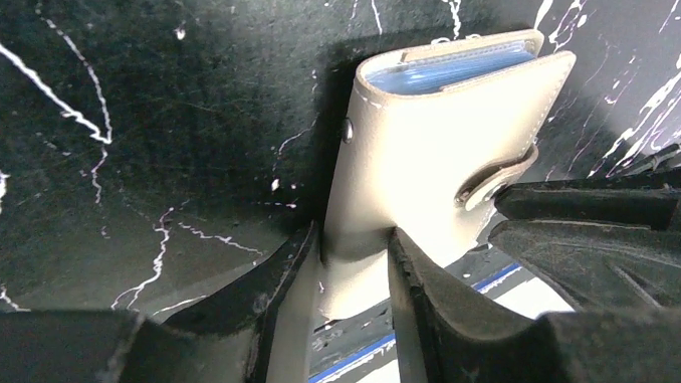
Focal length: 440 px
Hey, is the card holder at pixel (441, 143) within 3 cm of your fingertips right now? no
